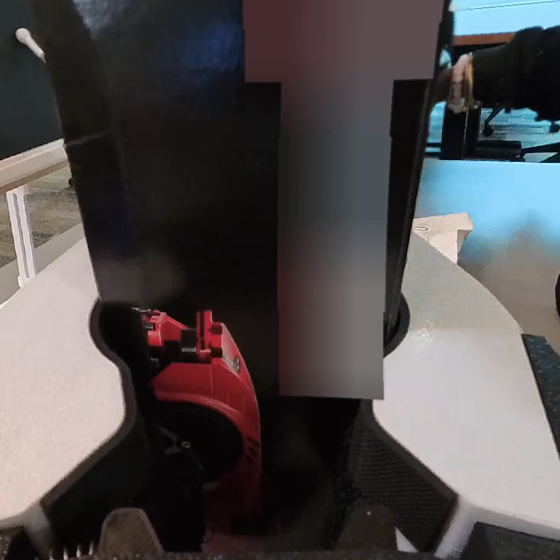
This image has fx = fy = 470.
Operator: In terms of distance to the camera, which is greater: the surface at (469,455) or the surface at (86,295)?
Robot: The surface at (86,295).
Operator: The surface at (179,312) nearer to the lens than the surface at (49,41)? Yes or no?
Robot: No.
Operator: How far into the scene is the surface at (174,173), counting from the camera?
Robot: 7.3 cm.
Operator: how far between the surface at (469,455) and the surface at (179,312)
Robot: 5.1 cm.
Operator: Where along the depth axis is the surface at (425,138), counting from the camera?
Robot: 7.0 cm.
